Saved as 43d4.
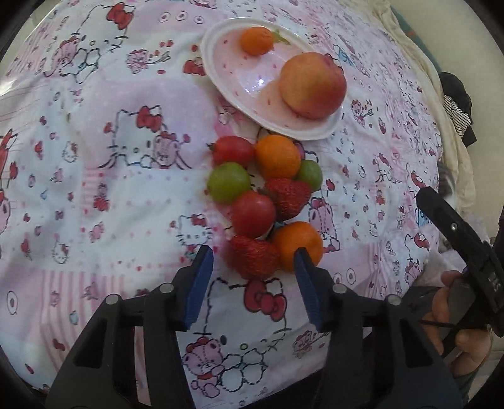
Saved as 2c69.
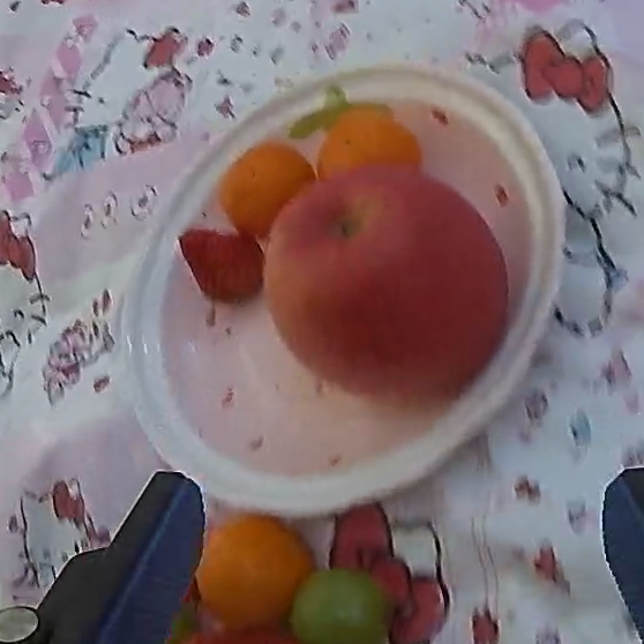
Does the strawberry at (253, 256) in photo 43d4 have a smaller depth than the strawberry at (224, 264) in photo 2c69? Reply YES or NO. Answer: YES
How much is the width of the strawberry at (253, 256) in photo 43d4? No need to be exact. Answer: 4 centimeters
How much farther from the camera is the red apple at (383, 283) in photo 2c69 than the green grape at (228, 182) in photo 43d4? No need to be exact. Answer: 8 centimeters
